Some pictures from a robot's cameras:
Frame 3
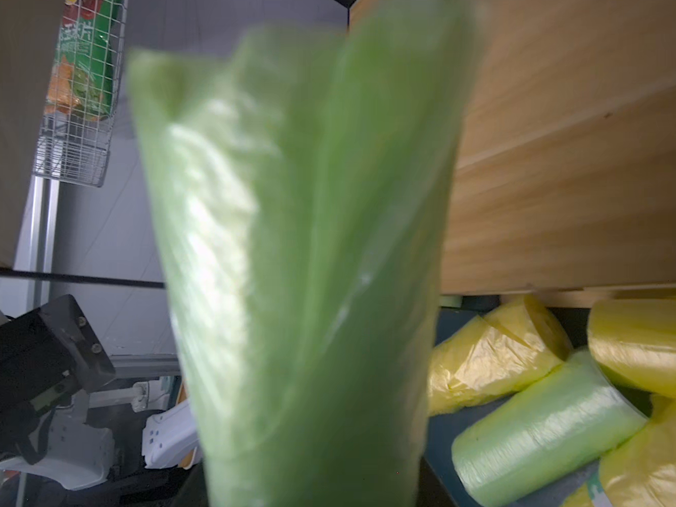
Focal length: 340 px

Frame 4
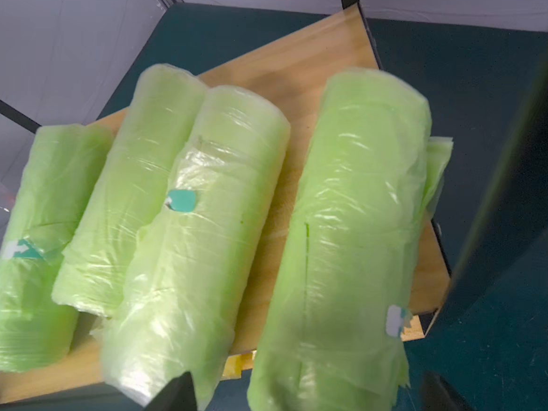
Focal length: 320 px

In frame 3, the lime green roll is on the right.
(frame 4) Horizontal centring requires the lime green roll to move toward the right.
